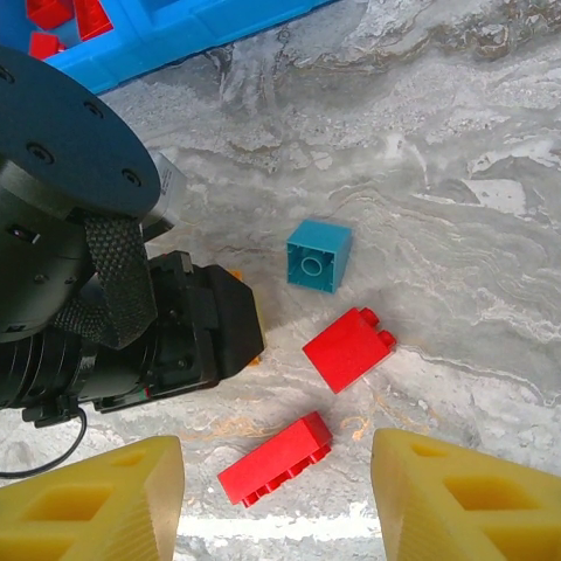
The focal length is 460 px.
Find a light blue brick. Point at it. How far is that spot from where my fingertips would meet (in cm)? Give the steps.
Where the fingertips would meet: at (276, 453), depth ≈ 9.3 cm
Light blue brick: at (318, 244), depth ≈ 26.5 cm
Forward = object depth − fingertip depth = 26.5 − 9.3 = 17.2 cm
Right of the fingertips ≈ 2.6 cm
Down from the fingertips ≈ -5.6 cm
Distance = √(forward² + right² + down²) = √(17.2² + 2.6² + (-5.6)²) = 18.3 cm
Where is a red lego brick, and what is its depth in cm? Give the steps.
Position in the image: (299, 444)
Edges: (227, 494), (326, 428)
Span in pixels = √((326 − 227)² + (494 − 428)²) = 119 px
Real span ≈ 6.8 cm
Distance from the camera = focal length × real span / span in pixels = 460 × 6.8 / 119 = 26.3 cm
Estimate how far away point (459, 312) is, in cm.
26.2
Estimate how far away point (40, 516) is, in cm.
6.7
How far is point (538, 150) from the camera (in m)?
0.260
